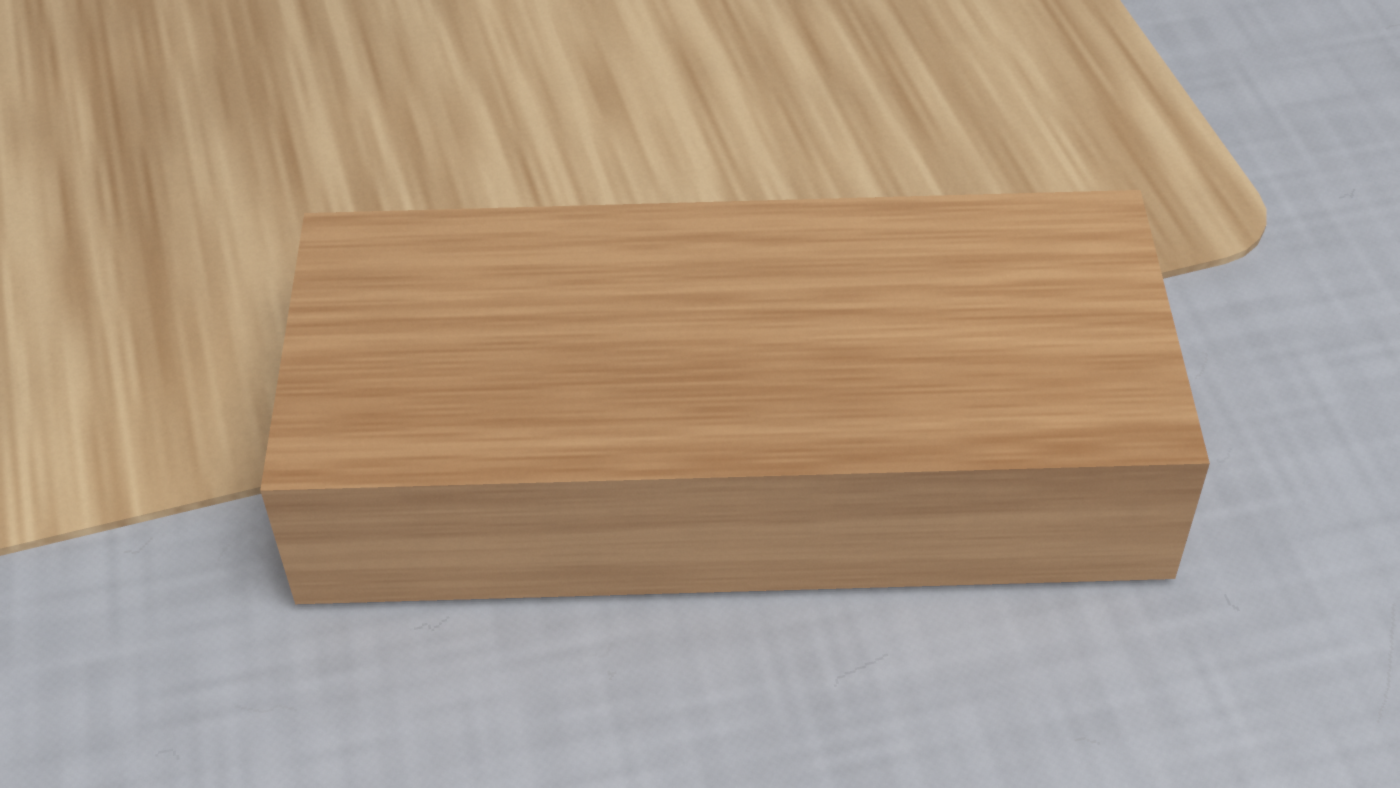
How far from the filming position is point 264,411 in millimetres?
274

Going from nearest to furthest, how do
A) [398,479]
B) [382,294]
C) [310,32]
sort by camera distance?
[398,479] → [382,294] → [310,32]

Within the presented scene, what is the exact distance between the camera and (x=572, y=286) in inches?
10.05

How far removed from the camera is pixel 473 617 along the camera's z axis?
252mm

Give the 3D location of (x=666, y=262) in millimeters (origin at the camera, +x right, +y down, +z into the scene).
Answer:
(-5, -18, 258)

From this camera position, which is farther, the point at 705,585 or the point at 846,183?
the point at 846,183

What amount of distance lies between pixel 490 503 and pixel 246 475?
4.8cm

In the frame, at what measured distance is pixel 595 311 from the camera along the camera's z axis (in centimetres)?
25.2

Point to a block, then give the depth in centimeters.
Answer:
(730, 399), 24.2 centimeters

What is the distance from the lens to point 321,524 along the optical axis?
0.784 feet

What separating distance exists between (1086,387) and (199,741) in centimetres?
12.0

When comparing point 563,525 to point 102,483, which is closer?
point 563,525

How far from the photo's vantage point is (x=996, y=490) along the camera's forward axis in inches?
9.33

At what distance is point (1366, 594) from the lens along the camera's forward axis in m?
0.25

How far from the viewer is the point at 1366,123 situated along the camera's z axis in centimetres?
31.3

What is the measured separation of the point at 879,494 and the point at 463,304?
6.1cm

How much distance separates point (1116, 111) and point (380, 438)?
0.14m

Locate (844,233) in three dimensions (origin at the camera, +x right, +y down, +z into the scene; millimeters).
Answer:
(20, -22, 261)
